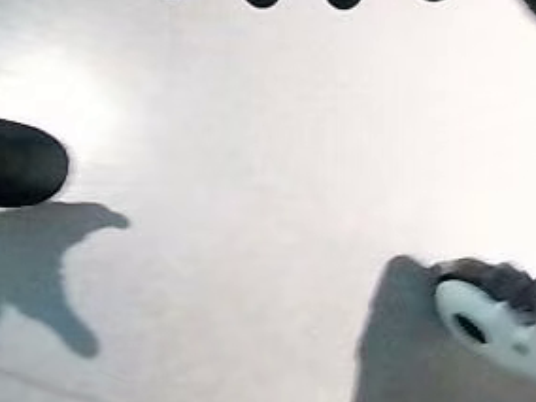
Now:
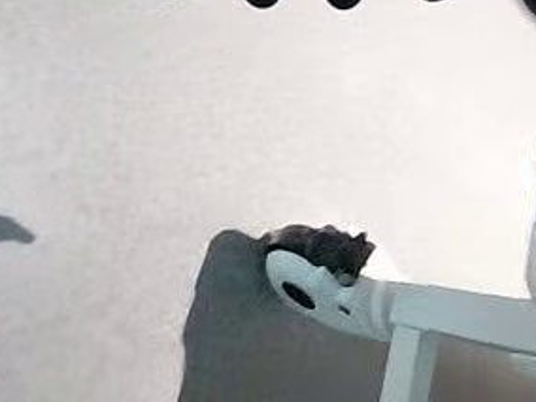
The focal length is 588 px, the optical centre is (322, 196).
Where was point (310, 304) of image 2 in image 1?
[483, 339]
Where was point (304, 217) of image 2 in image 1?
[471, 251]
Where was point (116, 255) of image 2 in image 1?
[308, 272]
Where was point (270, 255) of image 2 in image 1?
[442, 285]
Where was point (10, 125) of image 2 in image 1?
[232, 152]
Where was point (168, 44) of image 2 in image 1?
[363, 84]
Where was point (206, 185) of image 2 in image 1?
[388, 214]
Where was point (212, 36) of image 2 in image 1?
[401, 77]
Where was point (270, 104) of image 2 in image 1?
[450, 141]
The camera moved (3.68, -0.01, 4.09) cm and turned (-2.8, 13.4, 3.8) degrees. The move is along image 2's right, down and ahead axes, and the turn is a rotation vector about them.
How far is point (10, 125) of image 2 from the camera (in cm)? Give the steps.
In image 1: (232, 152)
Lens distortion: small
Corrected for the turn = (232, 152) rotated by (2.8, -13.4, -3.8) degrees = (78, 130)
Shift in x = 78 - 10 = 68 px
Pixels from centre = 78 - 322 = -244 px
Depth = (focal length * move right - pixels from centre * move ahead) / shift = (588 * 3.68 - (-244) * 4.09) / 68 = (2163.84 - (-997.96)) / 68 = 3161.8 / 68 = 46.5 cm
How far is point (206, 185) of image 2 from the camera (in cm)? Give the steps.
In image 1: (388, 214)
Lens distortion: small
Corrected for the turn = (388, 214) rotated by (2.8, -13.4, -3.8) degrees = (250, 185)
Shift in x = 250 - 206 = 44 px
Pixels from centre = 250 - 322 = -72 px
Depth = (focal length * move right - pixels from centre * move ahead) / shift = (588 * 3.68 - (-72) * 4.09) / 44 = (2163.84 - (-294.48)) / 44 = 2458.32 / 44 = 55.9 cm
